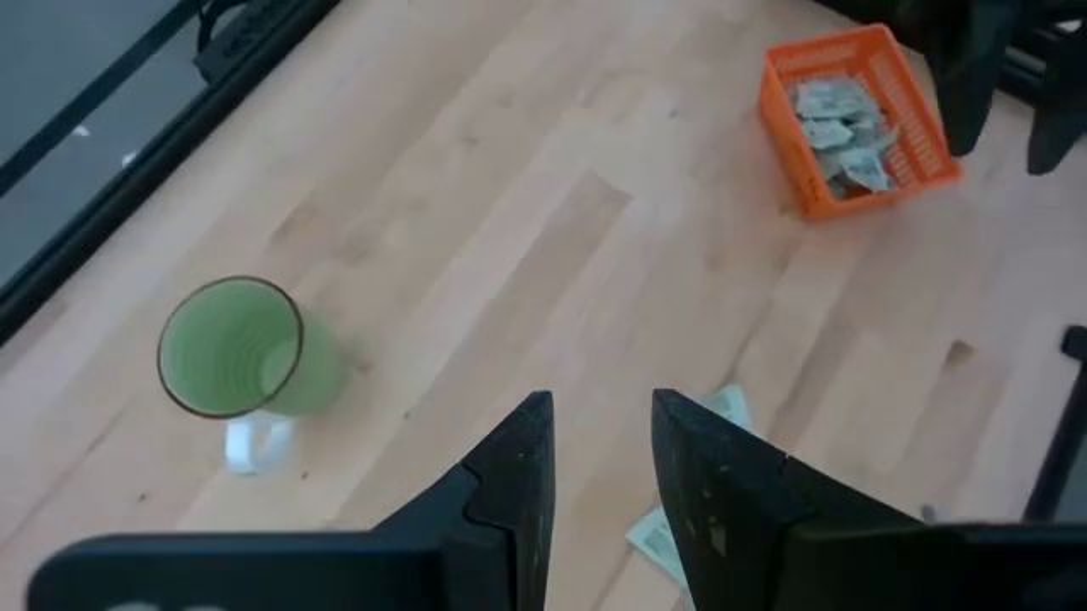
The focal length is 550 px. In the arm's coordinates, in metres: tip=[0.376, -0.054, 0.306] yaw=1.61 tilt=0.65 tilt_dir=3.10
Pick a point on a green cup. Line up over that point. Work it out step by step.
Green cup: at (250, 364)
Going straight down, the gripper lands at: (536, 462)
Gap right in the image ≈ -0.211 m
Gap up in the image ≈ 0.067 m
Image right, in the arm's axes = (cos(yaw), sin(yaw)) = (cos(1.61), sin(1.61)) = (-0.039, 0.999)
Image up, in the arm's axes = (-sin(yaw), cos(yaw)) = (-0.999, -0.039)
Move = gap right × image right + gap up × image up = -0.211 × (-0.039, 0.999) + 0.067 × (-0.999, -0.039) = (-0.059, -0.213) m
Target = tip + move = (0.376, -0.054) + (-0.059, -0.213) = (0.317, -0.267) m
Distance to move = √((-0.059)² + (-0.213)²) = 0.221 m
Already lined up (within 0.02 m)? 0.221 ≥ 0.02, so no
